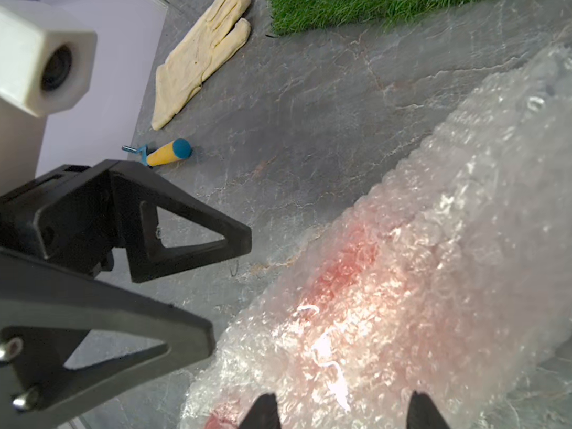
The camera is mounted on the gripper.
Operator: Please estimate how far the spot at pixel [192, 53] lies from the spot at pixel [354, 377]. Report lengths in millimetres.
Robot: Approximately 533mm.
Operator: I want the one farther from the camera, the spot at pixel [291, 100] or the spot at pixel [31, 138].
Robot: The spot at pixel [291, 100].
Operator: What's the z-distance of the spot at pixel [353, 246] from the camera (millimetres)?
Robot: Approximately 150mm.
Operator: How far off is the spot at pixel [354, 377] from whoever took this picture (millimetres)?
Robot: Approximately 139mm.
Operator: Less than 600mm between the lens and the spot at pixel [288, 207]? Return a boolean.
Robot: True
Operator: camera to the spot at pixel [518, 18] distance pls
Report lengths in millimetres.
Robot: Approximately 207mm.
